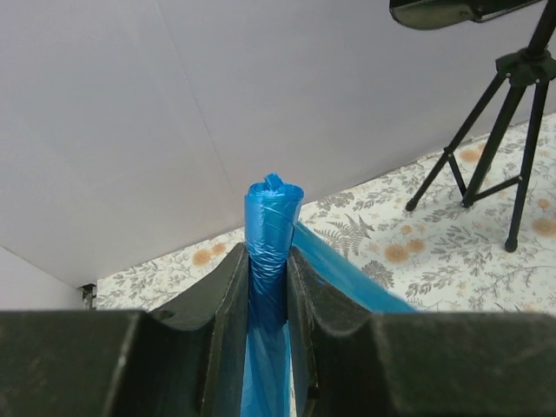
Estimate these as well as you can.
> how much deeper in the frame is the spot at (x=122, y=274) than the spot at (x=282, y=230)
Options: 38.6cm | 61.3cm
61.3cm
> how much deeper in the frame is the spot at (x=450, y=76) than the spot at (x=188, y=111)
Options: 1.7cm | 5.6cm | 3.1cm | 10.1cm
10.1cm
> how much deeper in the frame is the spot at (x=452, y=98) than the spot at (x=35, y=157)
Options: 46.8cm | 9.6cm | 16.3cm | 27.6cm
16.3cm
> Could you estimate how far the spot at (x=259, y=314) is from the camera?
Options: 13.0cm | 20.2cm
13.0cm
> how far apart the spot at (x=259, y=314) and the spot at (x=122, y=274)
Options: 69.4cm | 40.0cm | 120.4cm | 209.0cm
69.4cm
